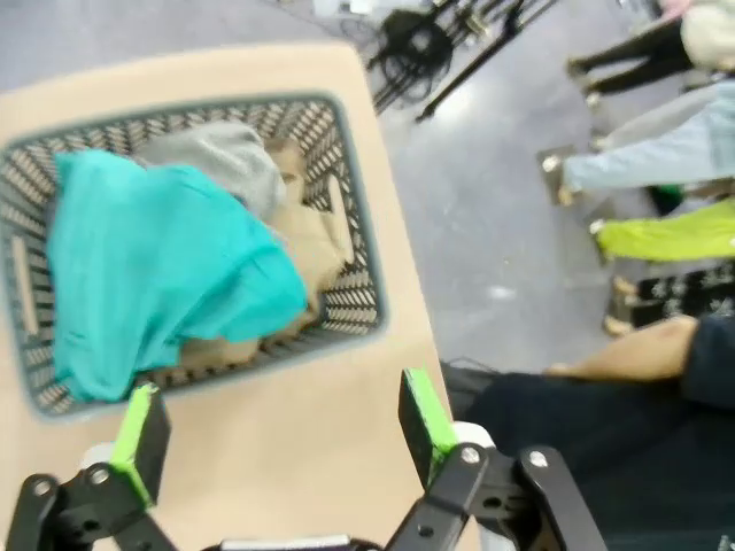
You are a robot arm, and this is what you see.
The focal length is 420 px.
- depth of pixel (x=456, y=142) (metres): 1.7
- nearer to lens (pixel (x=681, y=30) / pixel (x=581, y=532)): pixel (x=581, y=532)
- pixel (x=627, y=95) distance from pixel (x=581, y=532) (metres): 3.4
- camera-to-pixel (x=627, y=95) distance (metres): 2.4
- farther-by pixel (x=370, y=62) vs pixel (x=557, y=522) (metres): 1.4
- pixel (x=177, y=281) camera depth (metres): 0.2
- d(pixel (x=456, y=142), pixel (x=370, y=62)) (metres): 0.5
